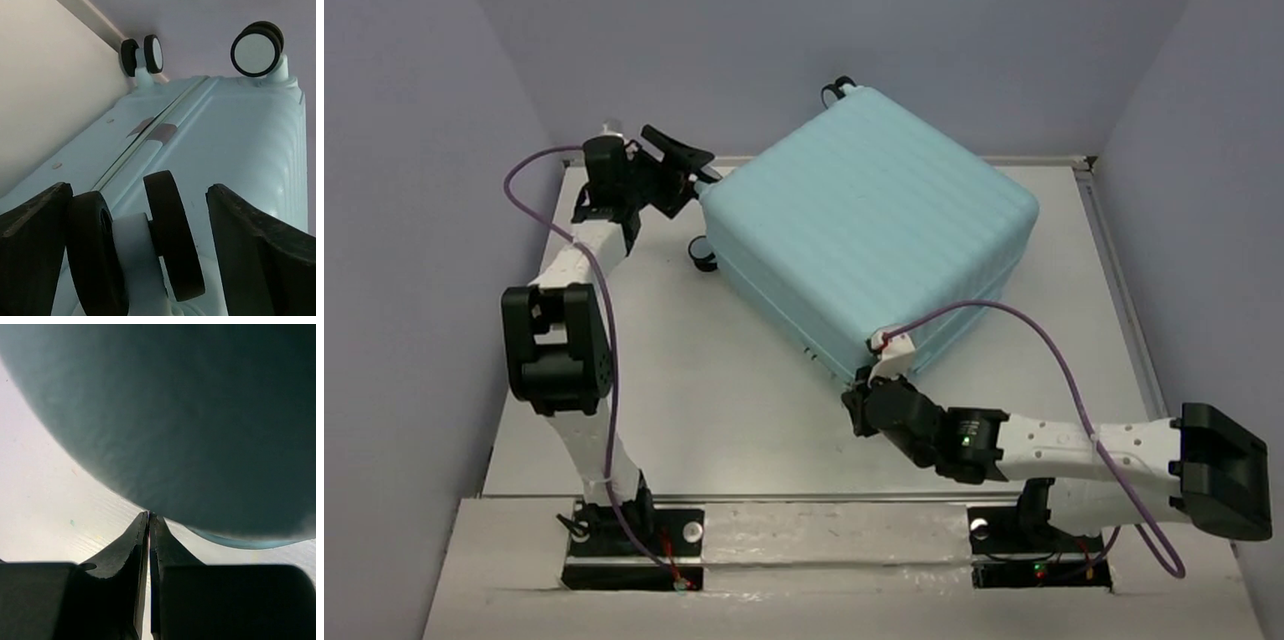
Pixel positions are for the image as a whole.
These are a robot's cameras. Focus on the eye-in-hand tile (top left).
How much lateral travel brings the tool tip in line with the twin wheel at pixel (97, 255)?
Probably 15 mm left.
